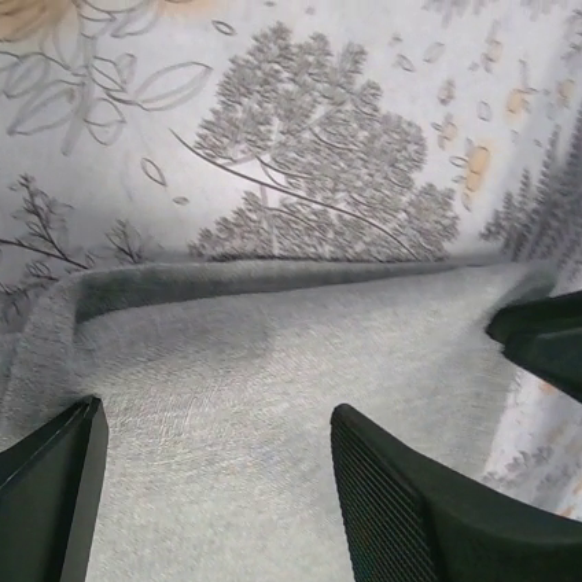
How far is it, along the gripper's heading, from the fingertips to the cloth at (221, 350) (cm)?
2.9 cm.

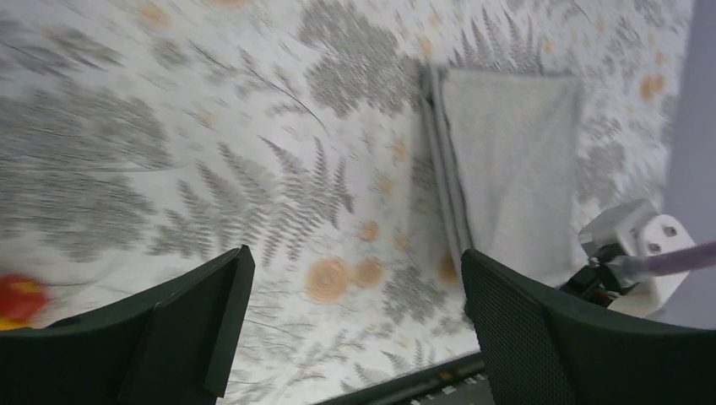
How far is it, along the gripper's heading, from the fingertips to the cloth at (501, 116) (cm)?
24.5 cm.

